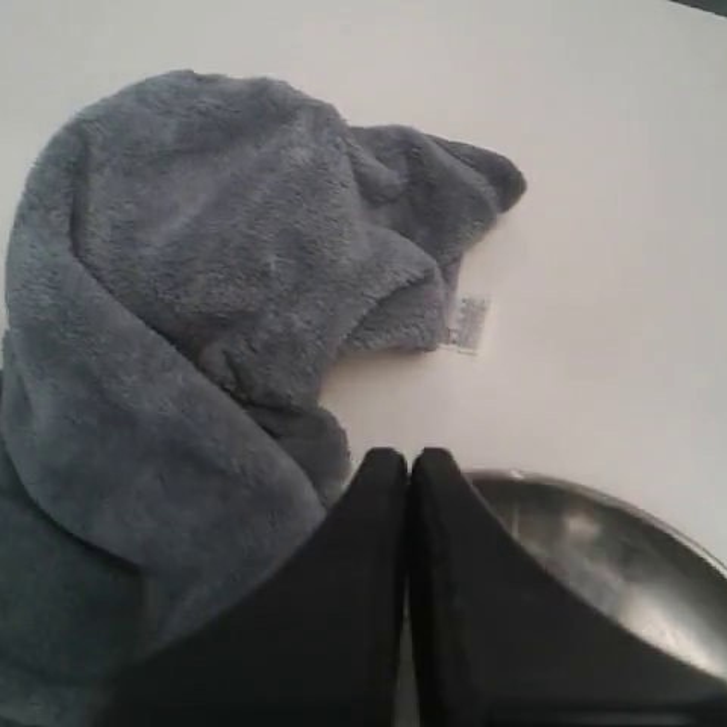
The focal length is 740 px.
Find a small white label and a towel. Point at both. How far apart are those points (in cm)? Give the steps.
Small white label: pixel (467, 323), depth ≈ 34.9 cm
Towel: pixel (174, 332), depth ≈ 28.9 cm
Difference across the image ≈ 11.9 cm
Depth difference = 34.9 − 28.9 = 6.0 cm
Distance = √(difference across the image² + depth difference²) = √(11.9² + 6.0²) = 13.3 cm
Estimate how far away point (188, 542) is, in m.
0.266
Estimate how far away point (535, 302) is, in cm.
34.7
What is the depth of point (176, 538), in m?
0.268
